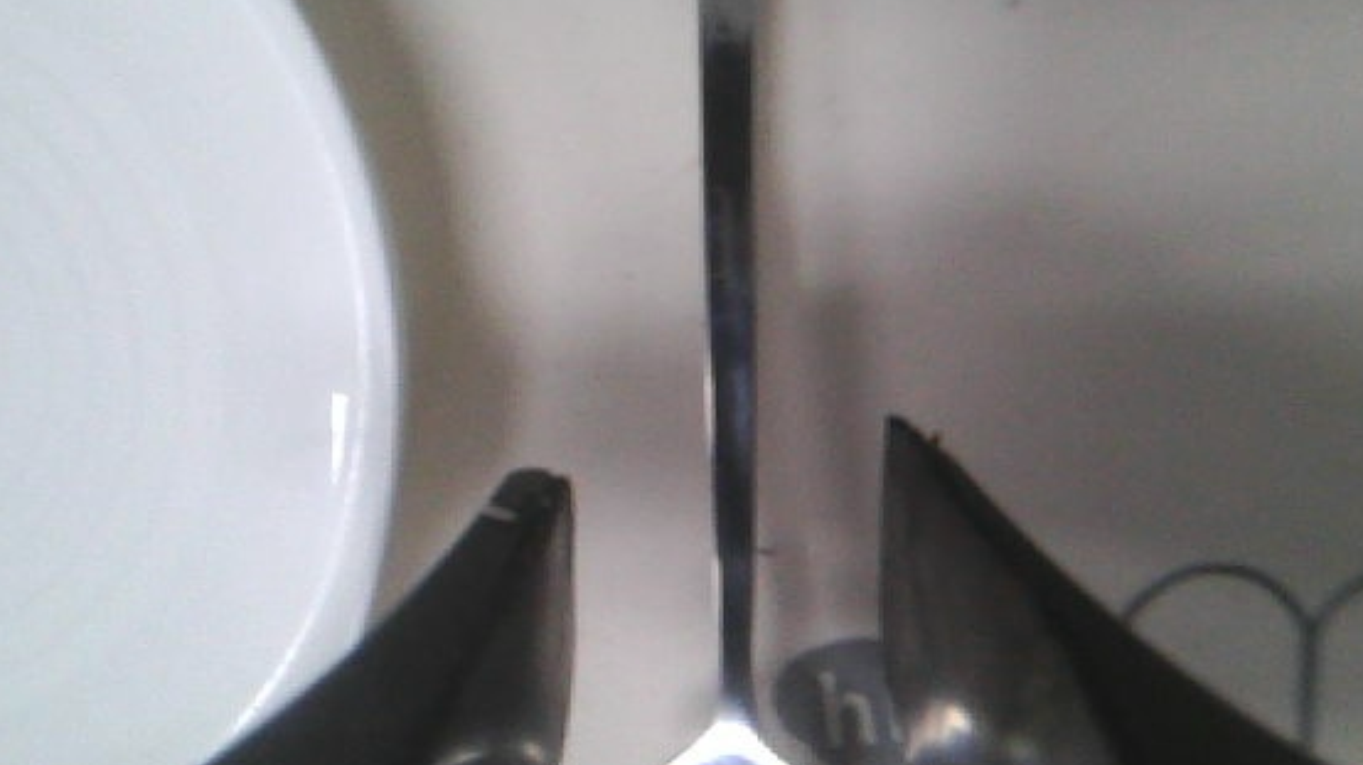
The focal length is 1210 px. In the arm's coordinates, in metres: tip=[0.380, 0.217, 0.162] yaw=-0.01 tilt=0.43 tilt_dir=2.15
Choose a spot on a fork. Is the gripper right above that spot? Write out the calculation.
Fork: at (724, 279)
Where the gripper would land: (817, 465)
Error right in the image ≈ -0.011 m
Error up in the image ≈ 0.025 m
Image right, in the arm's axes = (cos(yaw), sin(yaw)) = (cos(-0.01), sin(-0.01)) = (1.000, -0.010)
Image up, in the arm's axes = (-sin(yaw), cos(yaw)) = (0.010, 1.000)
Move = error right × image right + error up × image up = -0.011 × (1.000, -0.010) + 0.025 × (0.010, 1.000) = (-0.011, 0.025) m
Target = tip + move = (0.380, 0.217) + (-0.011, 0.025) = (0.369, 0.242) m
Length of the move = √((-0.011)² + 0.025²) = 0.027 m
Lined up (within 0.02 m)? 0.027 ≥ 0.02, so no
